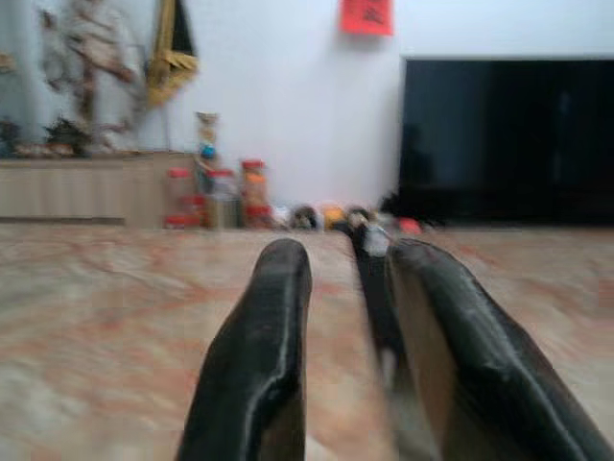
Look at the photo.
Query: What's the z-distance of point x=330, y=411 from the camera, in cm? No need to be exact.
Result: 33 cm.
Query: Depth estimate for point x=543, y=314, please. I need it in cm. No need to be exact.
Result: Depth: 51 cm.
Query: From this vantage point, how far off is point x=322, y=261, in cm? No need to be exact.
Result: Estimated at 74 cm.
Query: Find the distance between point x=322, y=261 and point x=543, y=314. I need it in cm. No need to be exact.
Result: Best guess: 37 cm.
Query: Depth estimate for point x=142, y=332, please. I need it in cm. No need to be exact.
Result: Approximately 45 cm.
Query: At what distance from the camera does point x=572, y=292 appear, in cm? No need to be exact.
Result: About 58 cm.
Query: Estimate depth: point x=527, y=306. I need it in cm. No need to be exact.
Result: Depth: 53 cm.
